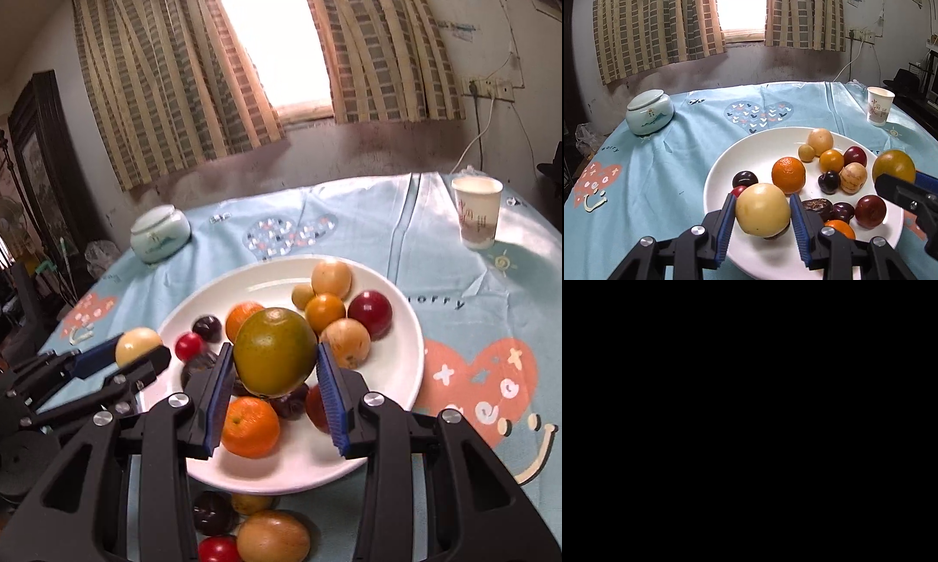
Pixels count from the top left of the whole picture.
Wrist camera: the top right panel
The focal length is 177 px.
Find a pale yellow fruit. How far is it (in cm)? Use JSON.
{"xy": [763, 208], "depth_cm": 10.2}
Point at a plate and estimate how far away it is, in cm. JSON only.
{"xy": [733, 154], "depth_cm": 25.6}
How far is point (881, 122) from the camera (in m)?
0.351
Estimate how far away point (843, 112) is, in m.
0.413
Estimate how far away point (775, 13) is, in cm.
68.0
